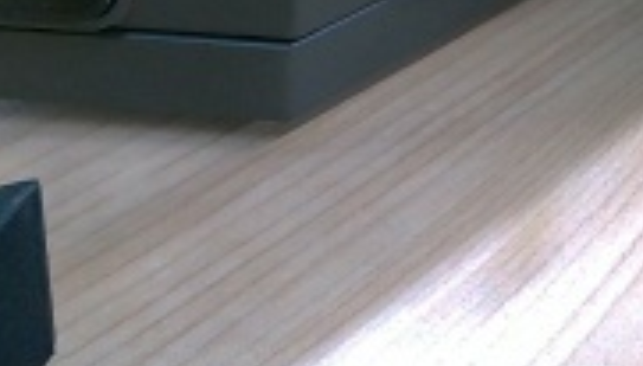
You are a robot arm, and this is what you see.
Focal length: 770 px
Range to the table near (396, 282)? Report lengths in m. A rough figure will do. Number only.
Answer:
0.17
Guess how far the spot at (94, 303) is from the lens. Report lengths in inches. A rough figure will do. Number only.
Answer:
7
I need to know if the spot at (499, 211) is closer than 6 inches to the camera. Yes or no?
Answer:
no
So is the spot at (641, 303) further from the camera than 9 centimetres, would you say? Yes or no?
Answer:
yes
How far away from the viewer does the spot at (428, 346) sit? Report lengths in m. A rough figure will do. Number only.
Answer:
0.16
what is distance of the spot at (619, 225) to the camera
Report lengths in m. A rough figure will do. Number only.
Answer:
0.19
